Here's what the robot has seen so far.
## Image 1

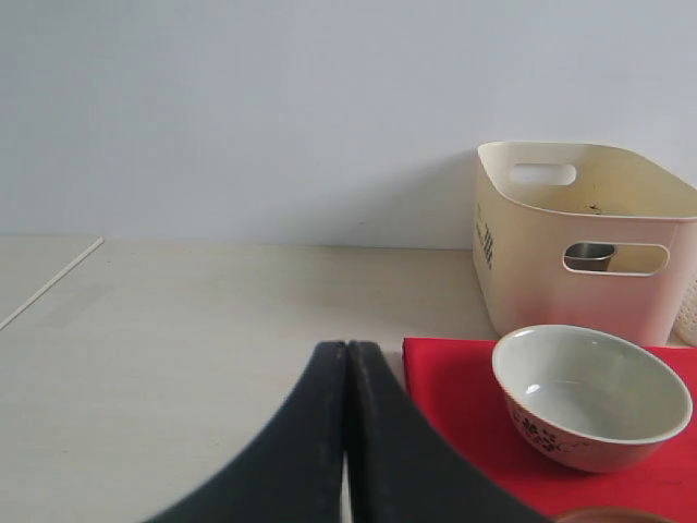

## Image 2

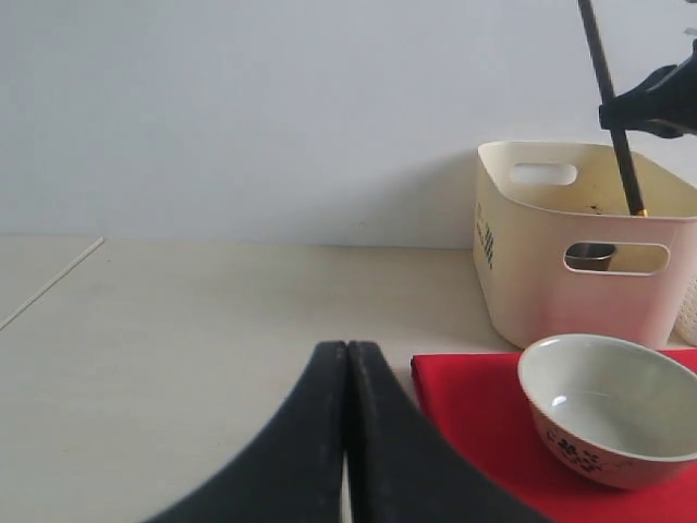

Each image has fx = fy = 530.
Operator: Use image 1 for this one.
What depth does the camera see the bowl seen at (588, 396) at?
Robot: 41.5 centimeters.
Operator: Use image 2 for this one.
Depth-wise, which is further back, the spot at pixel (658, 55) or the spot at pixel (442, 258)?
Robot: The spot at pixel (442, 258).
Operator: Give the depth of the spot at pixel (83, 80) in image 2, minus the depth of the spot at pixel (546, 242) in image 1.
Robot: 13.2 centimeters.
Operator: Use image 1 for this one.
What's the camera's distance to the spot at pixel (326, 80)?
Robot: 62.5 centimeters.
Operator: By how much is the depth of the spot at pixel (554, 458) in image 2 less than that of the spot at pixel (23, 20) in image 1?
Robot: 26.3 centimeters.
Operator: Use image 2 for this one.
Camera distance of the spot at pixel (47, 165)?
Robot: 63.4 centimeters.
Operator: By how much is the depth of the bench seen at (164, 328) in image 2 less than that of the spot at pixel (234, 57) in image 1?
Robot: 11.3 centimeters.
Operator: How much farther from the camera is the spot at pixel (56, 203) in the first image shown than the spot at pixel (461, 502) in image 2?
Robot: 64.9 centimeters.
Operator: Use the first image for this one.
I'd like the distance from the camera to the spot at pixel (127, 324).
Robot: 53.9 centimeters.
